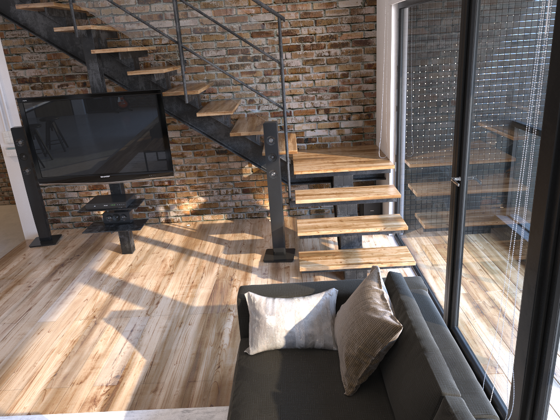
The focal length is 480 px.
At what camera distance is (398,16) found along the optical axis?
3978 millimetres

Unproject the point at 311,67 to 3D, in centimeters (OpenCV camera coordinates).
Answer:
(32, -149, 482)

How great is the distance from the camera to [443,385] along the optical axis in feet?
5.39

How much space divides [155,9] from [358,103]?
2.16 meters

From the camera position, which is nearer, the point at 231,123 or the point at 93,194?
the point at 231,123

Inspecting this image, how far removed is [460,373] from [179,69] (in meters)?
4.00

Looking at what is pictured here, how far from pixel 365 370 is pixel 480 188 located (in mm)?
1155

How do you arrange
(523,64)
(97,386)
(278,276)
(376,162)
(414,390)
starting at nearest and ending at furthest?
(414,390) → (523,64) → (97,386) → (278,276) → (376,162)

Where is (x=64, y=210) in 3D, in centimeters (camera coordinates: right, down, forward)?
(-237, -8, 535)

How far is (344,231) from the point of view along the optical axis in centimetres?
388

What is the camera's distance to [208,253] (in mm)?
4532

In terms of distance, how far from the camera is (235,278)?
4010 millimetres

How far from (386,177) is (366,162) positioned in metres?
0.36

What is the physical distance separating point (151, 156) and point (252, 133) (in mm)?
894

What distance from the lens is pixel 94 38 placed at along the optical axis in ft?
13.1

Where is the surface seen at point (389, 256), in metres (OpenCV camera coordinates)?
(0.86, 0.31, 3.79)

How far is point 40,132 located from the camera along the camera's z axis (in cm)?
411

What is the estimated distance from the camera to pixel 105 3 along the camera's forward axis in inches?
147

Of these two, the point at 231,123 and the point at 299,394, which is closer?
the point at 299,394

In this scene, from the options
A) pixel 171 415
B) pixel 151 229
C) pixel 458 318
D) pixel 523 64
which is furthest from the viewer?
pixel 151 229

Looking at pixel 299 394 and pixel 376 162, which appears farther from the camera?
pixel 376 162

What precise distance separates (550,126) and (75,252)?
14.1ft

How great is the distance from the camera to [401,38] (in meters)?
3.99
